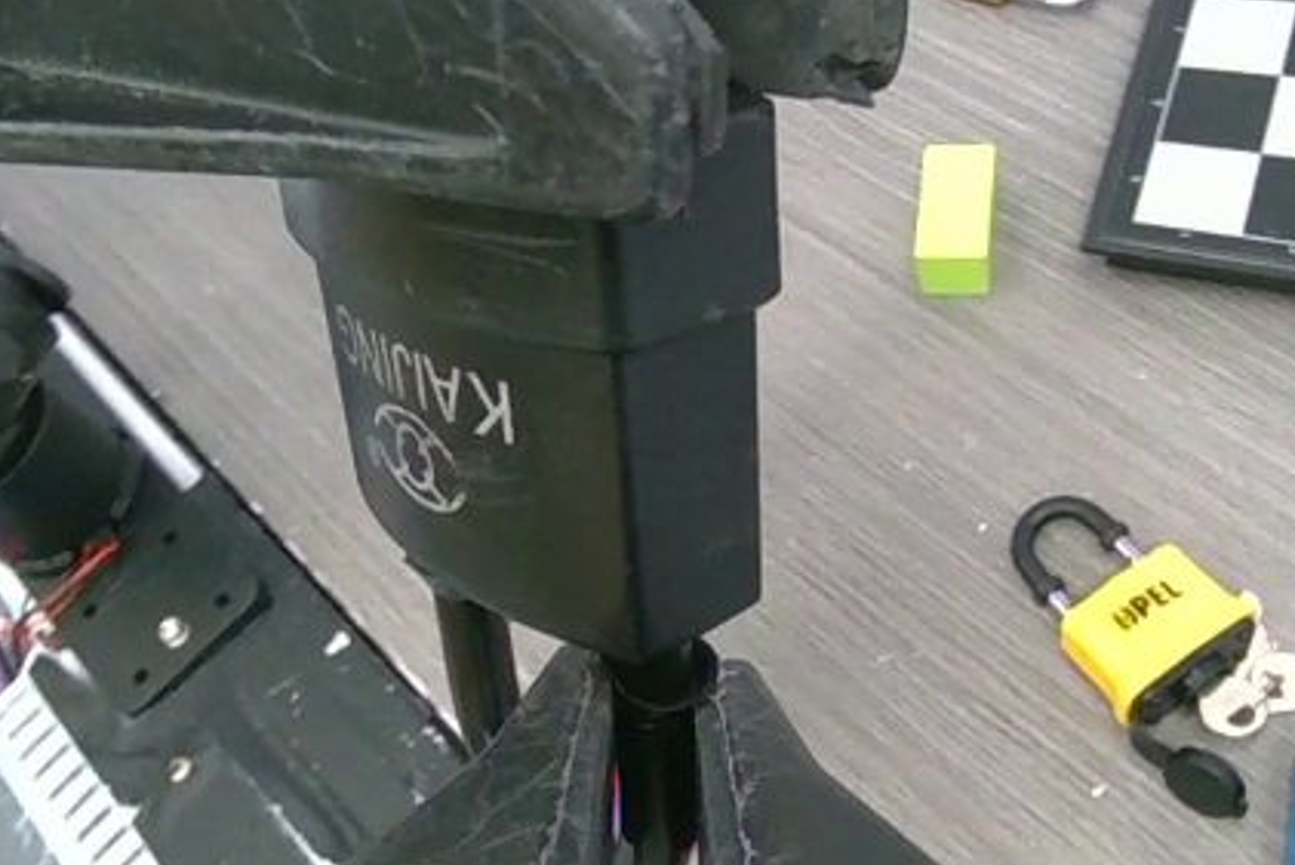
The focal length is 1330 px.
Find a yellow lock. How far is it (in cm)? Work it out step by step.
Location: (1161, 626)
Edge pixels: (1063, 645), (1180, 550)
Span in the image = √((1180 − 1063)² + (645 − 550)²) = 151 px
Actual span ≈ 4.6 cm
Distance = focal length × actual span ÷ span in the image = 1330 × 4.6 ÷ 151 = 40.5 cm
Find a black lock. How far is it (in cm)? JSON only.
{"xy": [545, 340], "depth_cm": 10.8}
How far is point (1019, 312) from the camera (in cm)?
47.7
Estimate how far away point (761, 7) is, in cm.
10.1
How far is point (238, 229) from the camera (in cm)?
58.6
